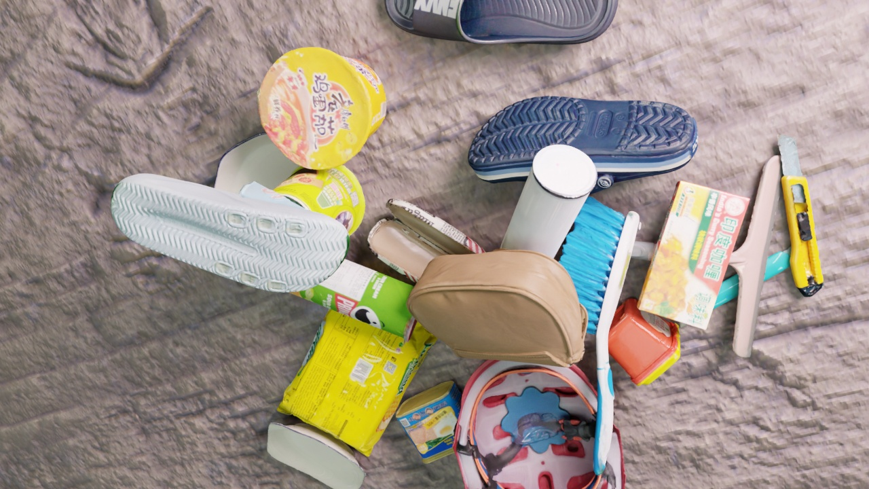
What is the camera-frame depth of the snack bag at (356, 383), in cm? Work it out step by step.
Opposite edges: (419, 325), (353, 448)
Physical span parallel to the image plane ≈ 19.9 cm
Apparent span = √((419 − 353)² + (448 − 325)²) = 140 px
Focal length ≈ 620 px
Distance = focal length × physical span ÷ apparent span = 620 × 19.9 ÷ 140 = 88.1 cm
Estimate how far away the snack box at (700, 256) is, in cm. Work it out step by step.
Opposite edges: (715, 189), (670, 319)
Physical span parallel to the image plane ≈ 15.7 cm
Apparent span = √((715 − 670)² + (319 − 189)²) = 138 px
Distance = focal length × physical span ÷ apparent span = 620 × 15.7 ÷ 138 = 70.5 cm
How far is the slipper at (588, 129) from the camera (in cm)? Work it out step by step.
Opposite edges: (474, 139), (696, 151)
Physical span parallel to the image plane ≈ 25.7 cm
Apparent span = √((696 − 474)² + (151 − 139)²) = 222 px
Distance = focal length × physical span ÷ apparent span = 620 × 25.7 ÷ 222 = 71.8 cm
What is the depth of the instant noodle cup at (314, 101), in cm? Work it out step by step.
Opposite edges: (258, 107), (386, 107)
Physical span parallel to the image plane ≈ 15.6 cm
Apparent span = 386 − 258 = 128 px
Distance = focal length × physical span ÷ apparent span = 620 × 15.6 ÷ 128 = 75.6 cm
